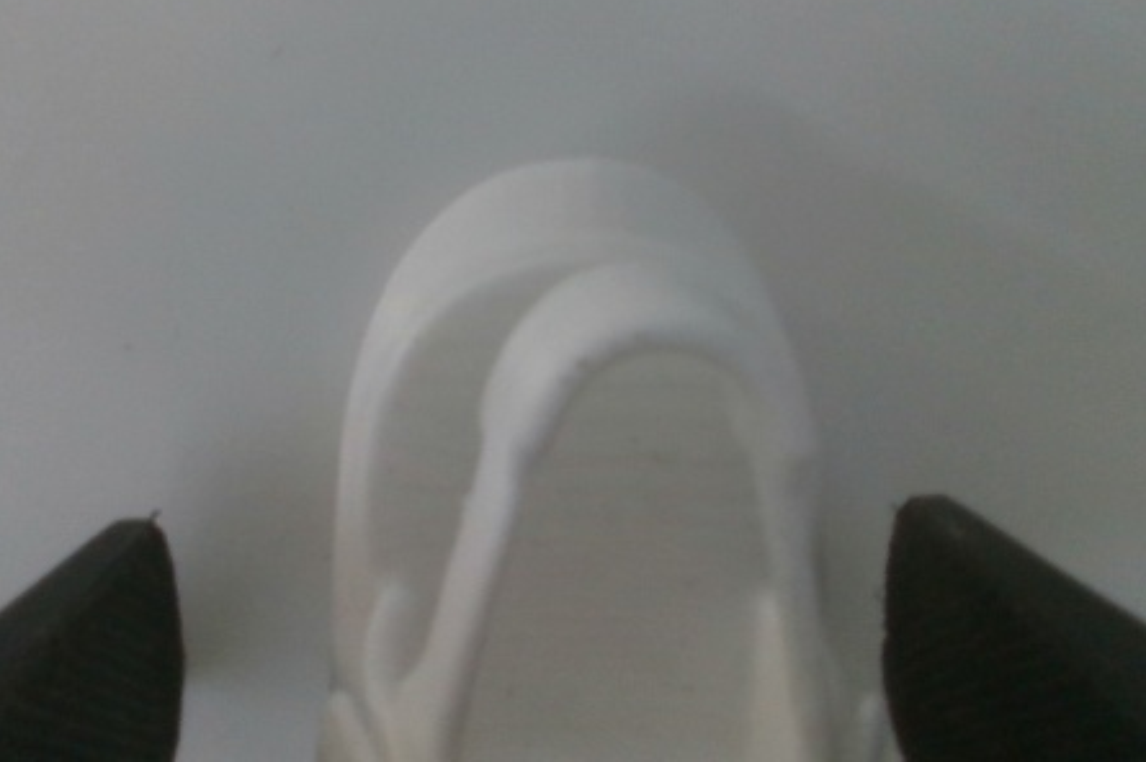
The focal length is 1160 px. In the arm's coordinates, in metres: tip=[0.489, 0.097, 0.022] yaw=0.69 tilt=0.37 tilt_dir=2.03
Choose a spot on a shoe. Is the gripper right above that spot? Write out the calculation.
Shoe: at (570, 482)
Going straight down, the gripper lands at: (523, 547)
Gap right in the picture ≈ 0.006 m
Gap up in the picture ≈ 0.008 m
Picture right, in the arm's axes = (cos(yaw), sin(yaw)) = (cos(0.69), sin(0.69)) = (0.771, 0.637)
Picture up, in the arm's axes = (-sin(yaw), cos(yaw)) = (-0.637, 0.771)
Move = gap right × picture right + gap up × picture up = 0.006 × (0.771, 0.637) + 0.008 × (-0.637, 0.771) = (0.000, 0.010) m
Goal = tip + move = (0.489, 0.097) + (0.000, 0.010) = (0.489, 0.107) m
Distance to move = √(0.000² + 0.010²) = 0.010 m
Lined up (within 0.02 m)? 0.010 < 0.02, so yes
